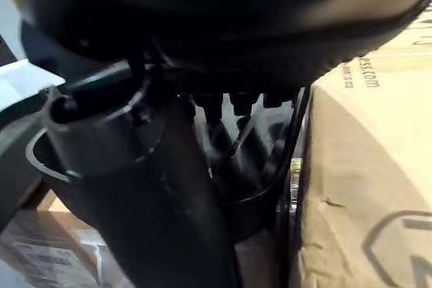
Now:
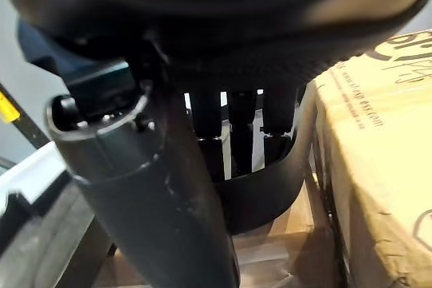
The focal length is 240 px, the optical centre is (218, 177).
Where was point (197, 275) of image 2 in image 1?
on the gripper
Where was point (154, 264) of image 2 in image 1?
on the gripper
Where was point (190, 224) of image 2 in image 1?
on the gripper
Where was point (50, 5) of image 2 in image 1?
on the gripper
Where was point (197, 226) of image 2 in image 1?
on the gripper
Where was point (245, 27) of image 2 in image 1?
on the gripper
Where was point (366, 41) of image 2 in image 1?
on the gripper
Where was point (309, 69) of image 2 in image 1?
on the gripper
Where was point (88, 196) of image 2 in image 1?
on the gripper
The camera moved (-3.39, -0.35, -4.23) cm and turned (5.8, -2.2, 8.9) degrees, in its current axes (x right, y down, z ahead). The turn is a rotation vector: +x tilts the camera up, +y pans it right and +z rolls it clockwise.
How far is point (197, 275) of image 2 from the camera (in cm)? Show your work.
Same point in image 1: it moves with the camera, so can't triangulate
Depth ≈ 7.7 cm
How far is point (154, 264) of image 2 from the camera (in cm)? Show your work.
Same point in image 1: it moves with the camera, so can't triangulate
Depth ≈ 7.1 cm
